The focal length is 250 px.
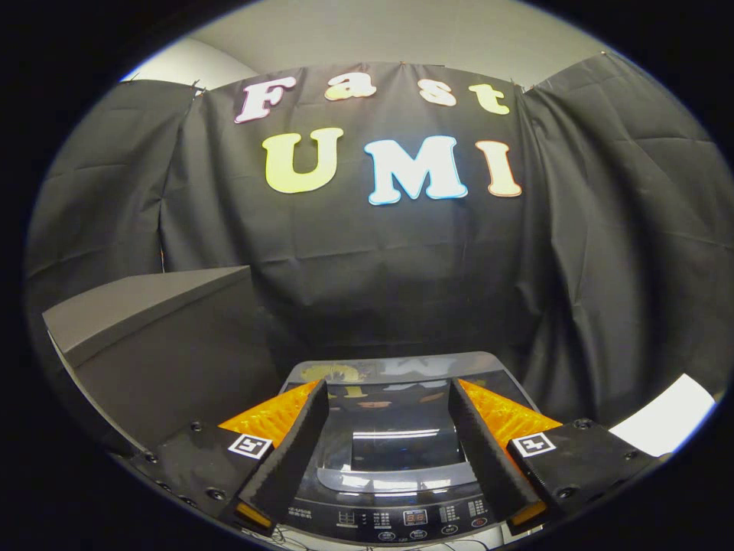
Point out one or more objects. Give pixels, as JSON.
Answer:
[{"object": "washing machine", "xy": [386, 451]}]

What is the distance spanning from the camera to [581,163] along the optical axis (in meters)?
0.606

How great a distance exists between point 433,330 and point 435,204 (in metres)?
0.525

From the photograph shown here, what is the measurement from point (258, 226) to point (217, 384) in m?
0.759

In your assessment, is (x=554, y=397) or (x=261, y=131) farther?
(x=261, y=131)

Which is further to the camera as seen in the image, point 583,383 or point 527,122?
point 527,122

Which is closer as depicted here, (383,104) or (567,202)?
(567,202)

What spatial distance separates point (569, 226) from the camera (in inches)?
26.45

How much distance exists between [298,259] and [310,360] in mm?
444

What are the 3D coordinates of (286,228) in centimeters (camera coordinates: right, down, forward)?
(-29.6, -19.7, 86.9)

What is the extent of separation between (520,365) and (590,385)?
1.252 feet

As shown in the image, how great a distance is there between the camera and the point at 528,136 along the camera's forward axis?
2.622 feet

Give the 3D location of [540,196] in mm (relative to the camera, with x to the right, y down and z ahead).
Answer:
(690, -383, 789)

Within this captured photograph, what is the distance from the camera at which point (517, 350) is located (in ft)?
2.980

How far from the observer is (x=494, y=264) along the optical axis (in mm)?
852

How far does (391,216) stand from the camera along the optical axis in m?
0.844

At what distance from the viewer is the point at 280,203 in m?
0.864

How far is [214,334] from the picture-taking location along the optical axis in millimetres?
249
